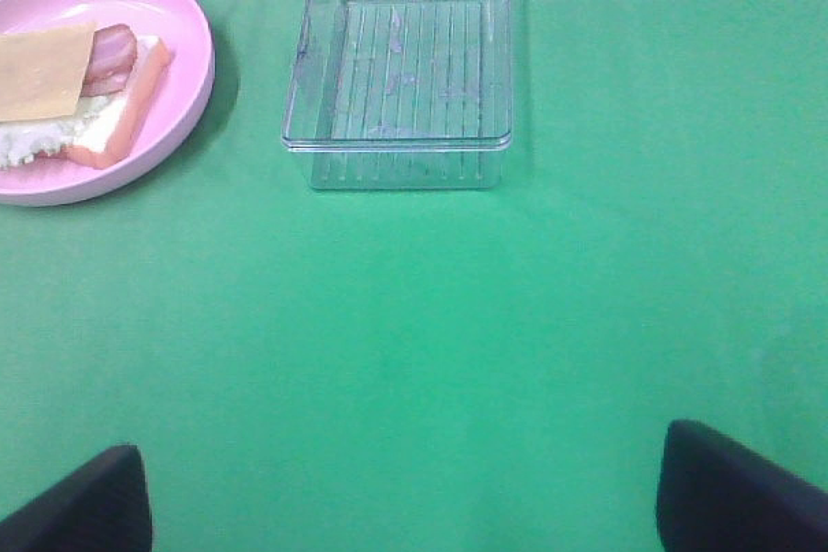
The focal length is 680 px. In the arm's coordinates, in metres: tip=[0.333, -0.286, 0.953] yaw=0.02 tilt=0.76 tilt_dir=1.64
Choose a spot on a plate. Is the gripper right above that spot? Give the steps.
Plate: at (51, 181)
Going straight down, the gripper lands at: (398, 550)
Offset right in the image ≈ -0.218 m
Offset up in the image ≈ 0.224 m
Image right, in the arm's axes = (cos(yaw), sin(yaw)) = (cos(0.02), sin(0.02)) = (1.000, 0.020)
Image up, in the arm's axes = (-sin(yaw), cos(yaw)) = (-0.020, 1.000)
Move = offset right × image right + offset up × image up = -0.218 × (1.000, 0.020) + 0.224 × (-0.020, 1.000) = (-0.222, 0.220) m
New position = tip + move = (0.333, -0.286) + (-0.222, 0.220) = (0.111, -0.066) m
Length of the move = √((-0.222)² + 0.220²) = 0.313 m
Lined up (within 0.02 m)? 0.313 ≥ 0.02, so no
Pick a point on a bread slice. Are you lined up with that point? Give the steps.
Bread slice: at (103, 144)
Going straight down, the gripper lands at: (398, 550)
Offset right in the image ≈ -0.182 m
Offset up in the image ≈ 0.242 m
Image right, in the arm's axes = (cos(yaw), sin(yaw)) = (cos(0.02), sin(0.02)) = (1.000, 0.020)
Image up, in the arm's axes = (-sin(yaw), cos(yaw)) = (-0.020, 1.000)
Move = offset right × image right + offset up × image up = -0.182 × (1.000, 0.020) + 0.242 × (-0.020, 1.000) = (-0.187, 0.238) m
New position = tip + move = (0.333, -0.286) + (-0.187, 0.238) = (0.146, -0.048) m
Length of the move = √((-0.187)² + 0.238²) = 0.303 m
Lined up (within 0.02 m)? 0.303 ≥ 0.02, so no
